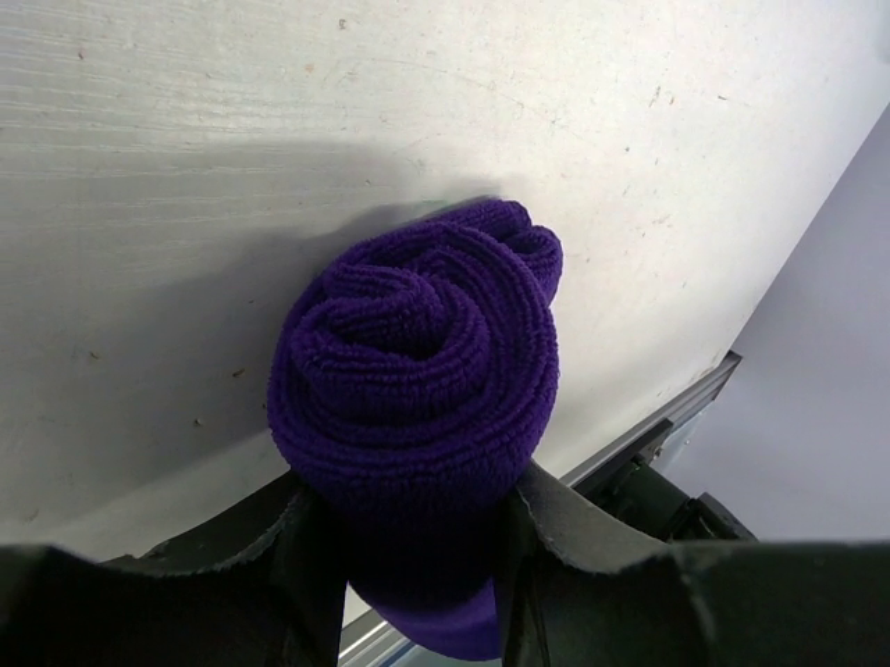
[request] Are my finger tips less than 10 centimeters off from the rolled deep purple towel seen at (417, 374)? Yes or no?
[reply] Yes.
